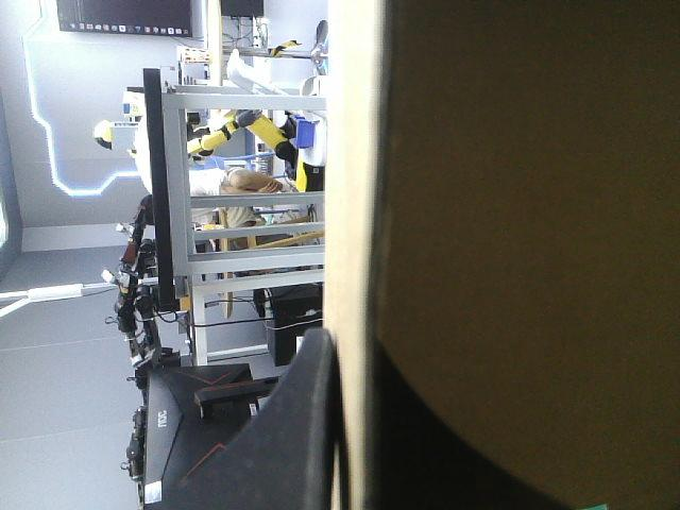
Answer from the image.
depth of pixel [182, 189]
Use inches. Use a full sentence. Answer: The camera is separated from pixel [182, 189] by 64.4 inches.
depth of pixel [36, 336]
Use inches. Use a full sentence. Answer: The camera is separated from pixel [36, 336] by 135.4 inches.
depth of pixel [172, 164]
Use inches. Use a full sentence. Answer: The camera is separated from pixel [172, 164] by 63.1 inches.
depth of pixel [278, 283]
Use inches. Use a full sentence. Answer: The camera is separated from pixel [278, 283] by 77.0 inches.
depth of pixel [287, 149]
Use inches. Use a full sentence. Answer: The camera is separated from pixel [287, 149] by 130.0 inches.
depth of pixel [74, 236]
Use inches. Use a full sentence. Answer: The camera is separated from pixel [74, 236] by 190.4 inches.
